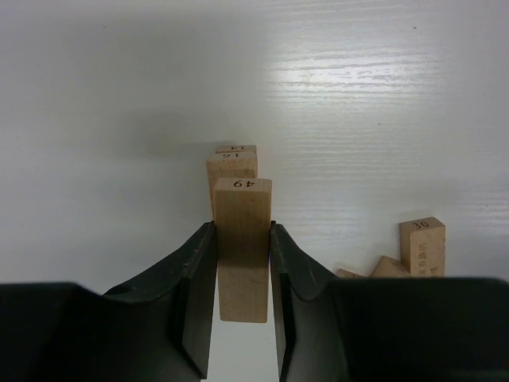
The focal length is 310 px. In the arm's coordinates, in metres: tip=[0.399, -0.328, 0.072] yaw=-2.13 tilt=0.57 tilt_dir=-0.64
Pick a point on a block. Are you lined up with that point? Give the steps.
Block: at (242, 200)
Going straight down, the gripper lands at: (243, 230)
Error right in the image: about 0.000 m
Error up in the image: about 0.019 m
Image right, in the arm's axes = (cos(yaw), sin(yaw)) = (cos(-2.13), sin(-2.13)) = (-0.531, -0.848)
Image up, in the arm's axes = (-sin(yaw), cos(yaw)) = (0.848, -0.531)
Move = error right * image right + error up * image up = 0.000 * (-0.531, -0.848) + 0.019 * (0.848, -0.531) = (0.016, -0.010) m
New position = tip + move = (0.399, -0.328) + (0.016, -0.010) = (0.415, -0.338) m
Length of the move = sqrt(0.016^2 + (-0.010)^2) = 0.019 m
Lined up (within 0.02 m)? 0.019 < 0.02, so yes
